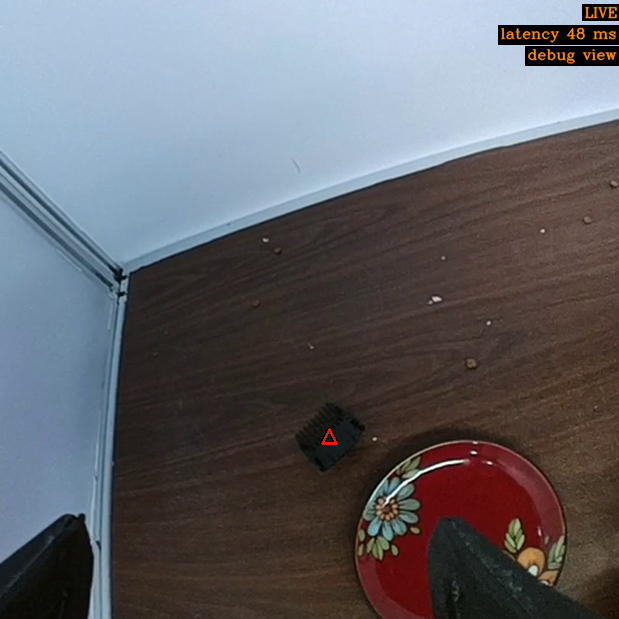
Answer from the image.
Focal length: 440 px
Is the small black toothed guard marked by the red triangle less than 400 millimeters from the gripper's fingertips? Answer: yes
